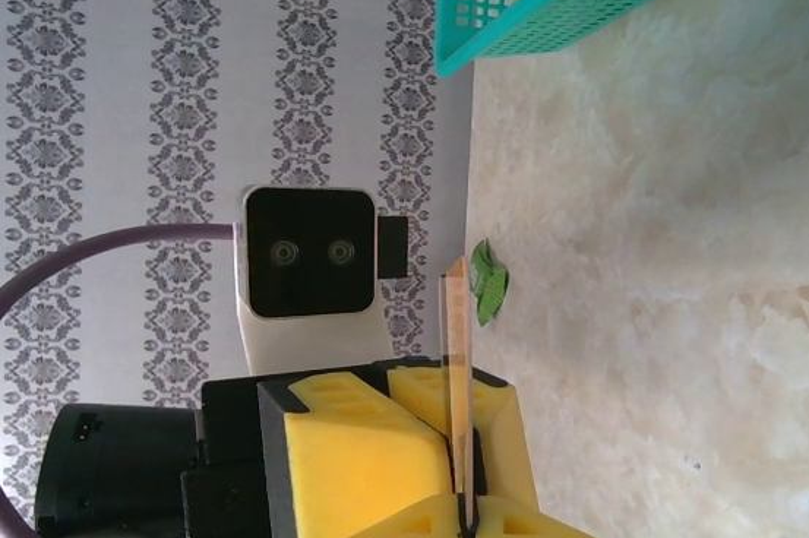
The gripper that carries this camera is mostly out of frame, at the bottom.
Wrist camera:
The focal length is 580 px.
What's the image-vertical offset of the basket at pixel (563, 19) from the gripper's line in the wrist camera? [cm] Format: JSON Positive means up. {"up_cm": 8.2}
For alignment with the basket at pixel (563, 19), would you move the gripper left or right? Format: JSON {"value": "right"}
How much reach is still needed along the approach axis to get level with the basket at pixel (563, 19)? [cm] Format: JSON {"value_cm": 37.7}
